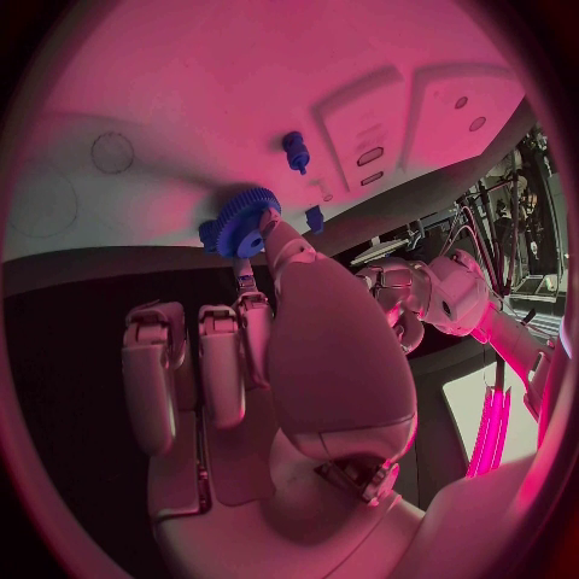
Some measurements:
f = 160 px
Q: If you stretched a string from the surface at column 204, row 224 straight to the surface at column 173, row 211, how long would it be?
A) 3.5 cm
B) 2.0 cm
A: A)
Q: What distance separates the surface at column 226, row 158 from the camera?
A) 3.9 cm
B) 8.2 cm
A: B)
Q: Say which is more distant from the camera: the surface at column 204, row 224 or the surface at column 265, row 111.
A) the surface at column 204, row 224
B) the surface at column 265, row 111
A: A)
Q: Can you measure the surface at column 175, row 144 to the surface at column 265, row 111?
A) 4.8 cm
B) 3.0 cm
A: A)
